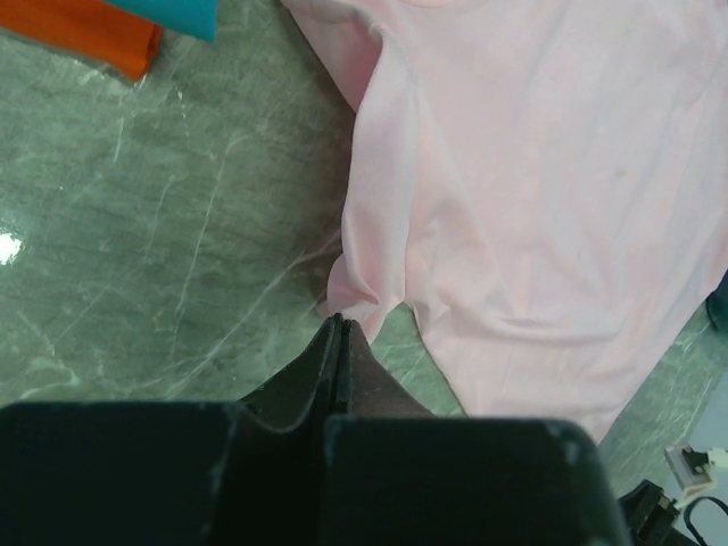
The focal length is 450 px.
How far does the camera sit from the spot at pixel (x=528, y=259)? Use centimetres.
Approx. 36.7 cm
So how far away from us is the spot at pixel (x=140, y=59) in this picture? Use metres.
Approx. 0.173 m
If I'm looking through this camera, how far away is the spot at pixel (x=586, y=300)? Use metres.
Approx. 0.429 m
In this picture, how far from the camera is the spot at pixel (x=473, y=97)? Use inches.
Approx. 11.5 in
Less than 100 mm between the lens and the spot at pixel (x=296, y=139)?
Nope
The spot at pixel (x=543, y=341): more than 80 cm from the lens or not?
Nope
